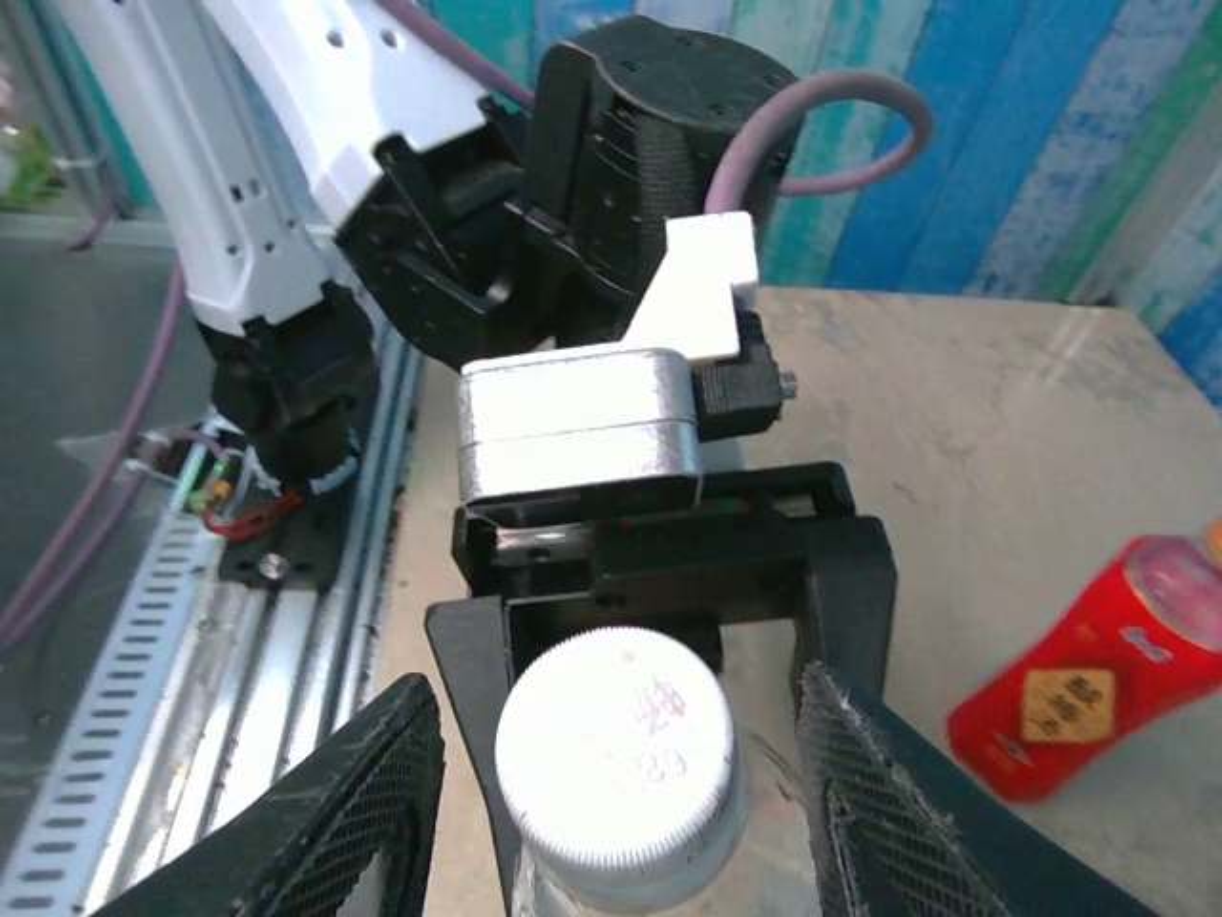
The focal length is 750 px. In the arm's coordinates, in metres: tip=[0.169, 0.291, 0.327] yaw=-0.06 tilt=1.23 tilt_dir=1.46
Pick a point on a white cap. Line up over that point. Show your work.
White cap: pixel (617, 749)
Going straight down, the gripper lands at: (622, 709)
Offset right in the picture ≈ -0.002 m
Offset up in the picture ≈ -0.008 m
Picture right, in the arm's axes = (cos(yaw), sin(yaw)) = (cos(-0.06), sin(-0.06)) = (0.998, -0.060)
Picture up, in the arm's axes = (-sin(yaw), cos(yaw)) = (0.060, 0.998)
Move = offset right * picture right + offset up * picture up = -0.002 * (0.998, -0.060) + (-0.008) * (0.060, 0.998) = (-0.002, -0.008) m
Goal = tip + move = (0.169, 0.291) + (-0.002, -0.008) = (0.167, 0.283) m
Distance to move = sqrt((-0.002)^2 + (-0.008)^2) = 0.008 m
Lined up before the move (within 0.02 m)? 0.008 < 0.02, so yes
